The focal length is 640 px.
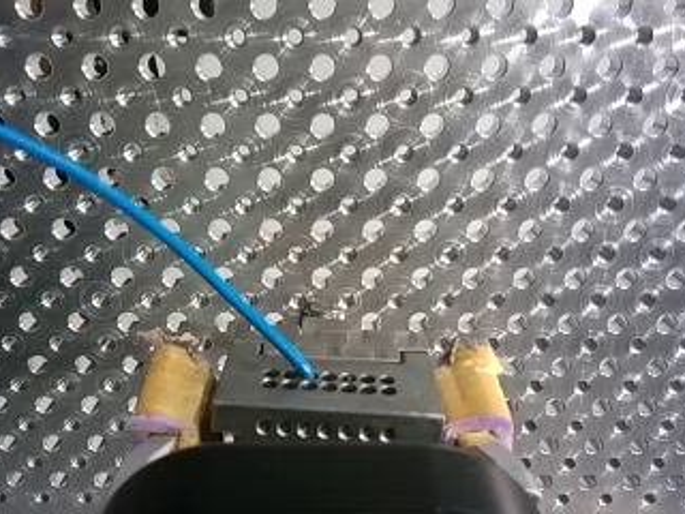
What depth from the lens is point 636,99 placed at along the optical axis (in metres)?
0.244

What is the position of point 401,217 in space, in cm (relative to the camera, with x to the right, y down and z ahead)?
(2.3, -1.5, 25.3)

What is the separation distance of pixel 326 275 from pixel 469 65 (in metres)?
0.095

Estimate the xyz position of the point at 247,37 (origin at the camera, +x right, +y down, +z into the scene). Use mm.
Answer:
(-33, -77, 227)

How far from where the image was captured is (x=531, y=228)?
25.9 centimetres

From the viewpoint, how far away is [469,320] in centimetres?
27.3

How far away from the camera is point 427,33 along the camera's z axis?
230mm

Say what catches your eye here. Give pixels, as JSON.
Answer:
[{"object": "grey connector", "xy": [322, 392]}, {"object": "blue cable", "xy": [125, 202]}]

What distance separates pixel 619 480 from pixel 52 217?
275 millimetres

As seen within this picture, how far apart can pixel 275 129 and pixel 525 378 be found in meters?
0.151

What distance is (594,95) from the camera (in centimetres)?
24.2

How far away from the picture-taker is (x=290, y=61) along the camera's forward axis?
23.1 centimetres

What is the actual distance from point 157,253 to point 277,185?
0.055 metres

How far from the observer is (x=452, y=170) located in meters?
0.248

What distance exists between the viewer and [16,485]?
0.289 m
